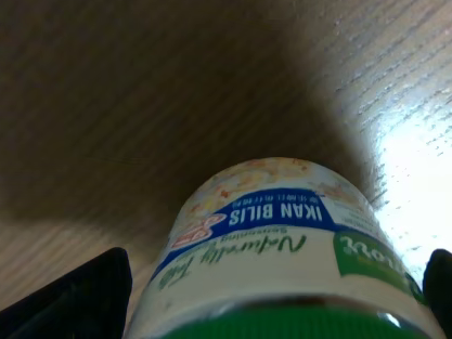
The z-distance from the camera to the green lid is 5.4 centimeters.
